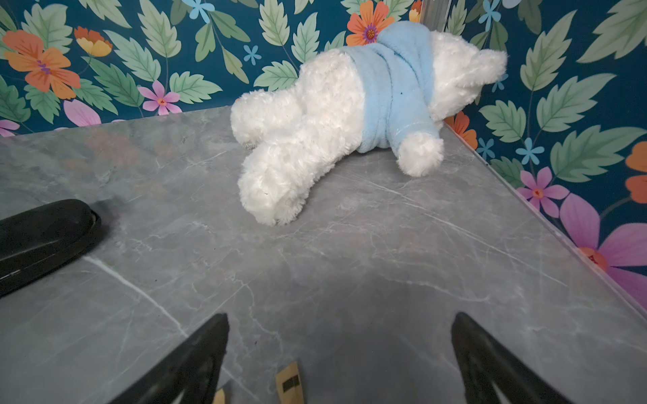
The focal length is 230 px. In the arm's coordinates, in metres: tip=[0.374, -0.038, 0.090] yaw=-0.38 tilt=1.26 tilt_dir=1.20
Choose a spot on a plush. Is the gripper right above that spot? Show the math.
Plush: pixel (333, 122)
Going straight down, the gripper lands at: (339, 368)
Offset right in the picture ≈ -0.003 m
Offset up in the picture ≈ 0.167 m
Picture right, in the arm's axes = (cos(yaw), sin(yaw)) = (cos(-0.38), sin(-0.38)) = (0.929, -0.371)
Picture up, in the arm's axes = (-sin(yaw), cos(yaw)) = (0.371, 0.929)
Move = offset right × picture right + offset up × picture up = -0.003 × (0.929, -0.371) + 0.167 × (0.371, 0.929) = (0.059, 0.156) m
New position = tip + move = (0.374, -0.038) + (0.059, 0.156) = (0.433, 0.118) m
Distance to move = √(0.059² + 0.156²) = 0.167 m
Lined up (within 0.02 m)? 0.167 ≥ 0.02, so no
